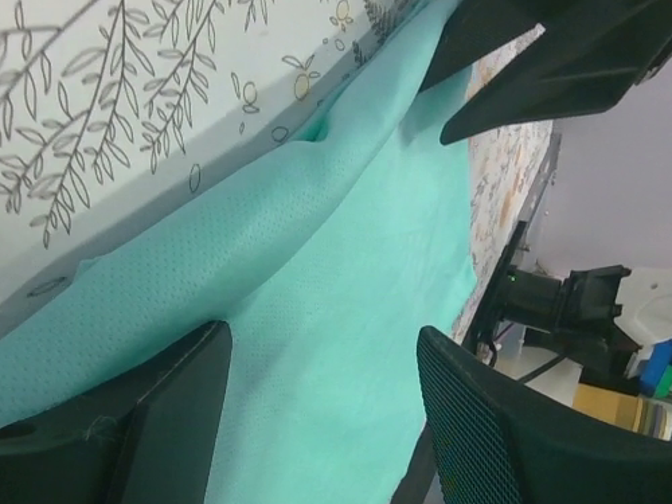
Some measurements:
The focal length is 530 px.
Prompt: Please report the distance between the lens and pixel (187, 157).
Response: Approx. 13.1 cm.

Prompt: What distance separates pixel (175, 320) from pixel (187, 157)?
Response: Approx. 4.0 cm.

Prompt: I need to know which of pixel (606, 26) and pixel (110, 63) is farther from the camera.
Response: Pixel (606, 26).

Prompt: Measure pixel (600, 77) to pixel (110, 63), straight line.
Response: Approx. 19.4 cm.

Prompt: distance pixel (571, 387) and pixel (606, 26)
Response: Approx. 307.1 cm.

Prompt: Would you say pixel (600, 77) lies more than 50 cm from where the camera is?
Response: No.

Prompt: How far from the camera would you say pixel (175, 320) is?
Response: Approx. 12.2 cm.

